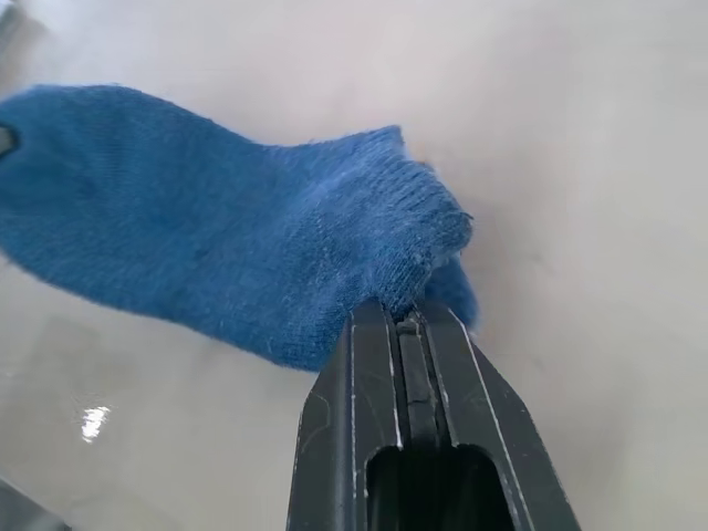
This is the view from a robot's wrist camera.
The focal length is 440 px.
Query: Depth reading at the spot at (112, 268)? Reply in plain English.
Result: Looks like 141 mm.
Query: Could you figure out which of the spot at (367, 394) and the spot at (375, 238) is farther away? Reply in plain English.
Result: That's the spot at (375, 238).
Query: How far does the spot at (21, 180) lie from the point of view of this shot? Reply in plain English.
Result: Around 144 mm.
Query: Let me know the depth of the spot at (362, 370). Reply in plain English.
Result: About 67 mm from the camera.
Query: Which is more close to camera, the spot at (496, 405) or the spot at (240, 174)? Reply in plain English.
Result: Looks like the spot at (496, 405).
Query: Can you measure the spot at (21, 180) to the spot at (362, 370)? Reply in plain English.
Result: Estimated: 143 mm.
